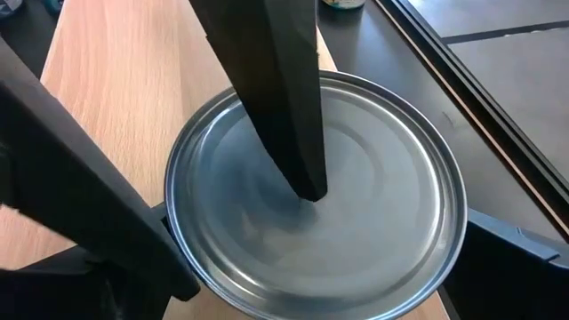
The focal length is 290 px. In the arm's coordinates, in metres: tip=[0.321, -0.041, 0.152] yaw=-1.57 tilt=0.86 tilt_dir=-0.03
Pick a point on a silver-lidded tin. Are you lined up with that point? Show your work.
Silver-lidded tin: pixel (347, 257)
Where the gripper would land if lowered vertically: (312, 209)
Gap right in the picture ~ 0.006 m
Gap up in the picture ~ -0.022 m
Picture right, in the arm's axes = (cos(yaw), sin(yaw)) = (cos(-1.57), sin(-1.57)) = (0.001, -1.000)
Picture up, in the arm's axes = (-sin(yaw), cos(yaw)) = (1.000, 0.001)
Move = gap right * picture right + gap up * picture up = 0.006 * (0.001, -1.000) + (-0.022) * (1.000, 0.001) = (-0.022, -0.006) m
Goal = tip + move = (0.321, -0.041) + (-0.022, -0.006) = (0.299, -0.047) m
Distance to move = sqrt((-0.022)**2 + (-0.006)**2) = 0.023 m
Lined up (within 0.02 m)? 0.023 >= 0.02, so no
